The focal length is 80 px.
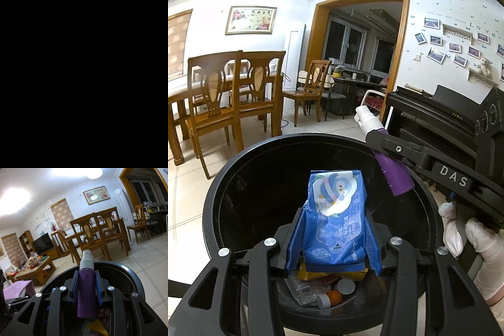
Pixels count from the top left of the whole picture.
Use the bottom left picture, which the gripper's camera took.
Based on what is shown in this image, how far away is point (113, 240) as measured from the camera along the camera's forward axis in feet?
4.80

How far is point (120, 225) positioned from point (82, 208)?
2.30 metres

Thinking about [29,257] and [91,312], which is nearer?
[91,312]

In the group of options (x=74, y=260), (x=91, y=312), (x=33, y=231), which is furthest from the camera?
(x=33, y=231)

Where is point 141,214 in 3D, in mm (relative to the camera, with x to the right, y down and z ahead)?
(1613, -1065, 1638)

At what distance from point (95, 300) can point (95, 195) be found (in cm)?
369.1

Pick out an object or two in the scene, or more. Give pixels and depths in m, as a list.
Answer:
- purple bottle (86, 292): 0.094 m
- table (124, 236): 1.513 m

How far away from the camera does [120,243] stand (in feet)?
7.58

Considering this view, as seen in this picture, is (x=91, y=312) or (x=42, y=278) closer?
(x=91, y=312)

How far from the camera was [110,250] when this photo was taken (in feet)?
6.96

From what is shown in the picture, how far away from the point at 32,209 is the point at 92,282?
14.487ft

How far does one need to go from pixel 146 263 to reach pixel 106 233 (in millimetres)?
964

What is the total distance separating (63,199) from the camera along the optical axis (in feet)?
9.79

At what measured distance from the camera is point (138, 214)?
186.9cm

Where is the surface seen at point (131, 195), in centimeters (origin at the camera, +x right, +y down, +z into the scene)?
(189.8, -235.0, 220.7)

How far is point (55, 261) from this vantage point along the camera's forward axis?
328.4 cm

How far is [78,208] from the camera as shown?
3.10m

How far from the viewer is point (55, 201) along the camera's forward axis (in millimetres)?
3047
